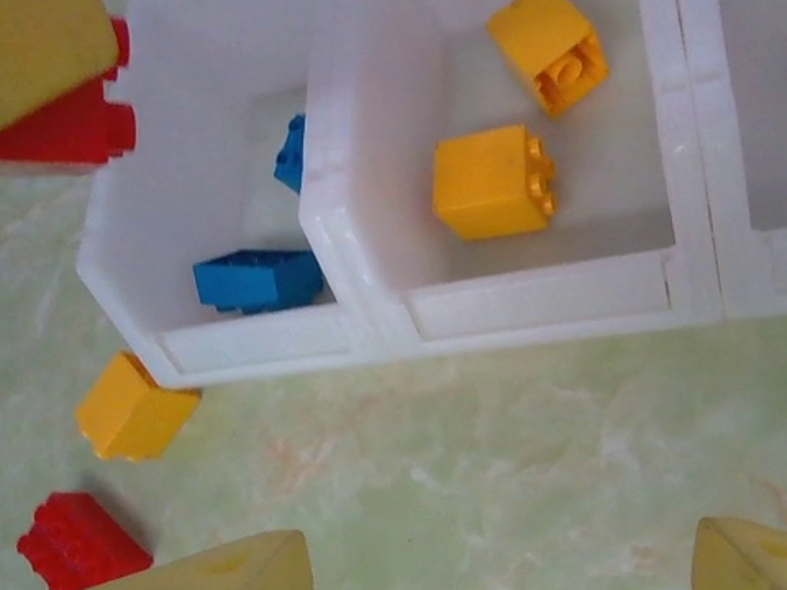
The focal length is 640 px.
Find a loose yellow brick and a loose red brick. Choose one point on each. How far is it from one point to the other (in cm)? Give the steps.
Loose yellow brick: at (135, 407), depth ≈ 28.9 cm
Loose red brick: at (77, 541), depth ≈ 29.3 cm
Gap across the image ≈ 7.0 cm
Depth gap = 29.3 − 28.9 = 0.4 cm
Straight-line distance = √(gap across the image² + depth gap²) = √(7.0² + 0.4²) = 7.0 cm
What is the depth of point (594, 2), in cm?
29.1
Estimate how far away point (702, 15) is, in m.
0.181
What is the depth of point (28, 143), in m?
0.110
